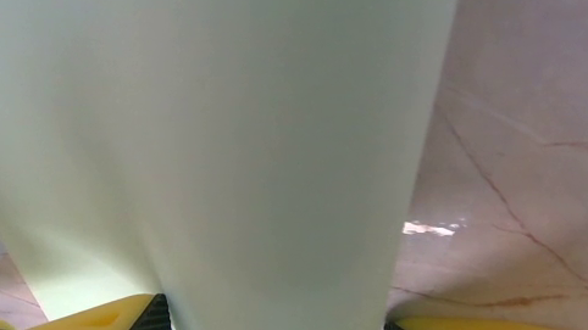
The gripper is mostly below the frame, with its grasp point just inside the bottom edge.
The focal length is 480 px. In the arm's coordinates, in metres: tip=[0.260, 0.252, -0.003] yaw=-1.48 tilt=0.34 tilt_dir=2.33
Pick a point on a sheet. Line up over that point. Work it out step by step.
Sheet: pixel (204, 87)
Spot straight below the gripper: (289, 317)
Error right in the image: about -0.010 m
Error up in the image: about 0.053 m
Image right, in the arm's axes = (cos(yaw), sin(yaw)) = (cos(-1.48), sin(-1.48)) = (0.091, -0.996)
Image up, in the arm's axes = (-sin(yaw), cos(yaw)) = (0.996, 0.091)
Move = error right * image right + error up * image up = -0.010 * (0.091, -0.996) + 0.053 * (0.996, 0.091) = (0.052, 0.015) m
New position = tip + move = (0.260, 0.252) + (0.052, 0.015) = (0.312, 0.267) m
Distance to move = sqrt(0.052^2 + 0.015^2) = 0.054 m
Lined up already (within 0.02 m)? 0.054 >= 0.02, so no
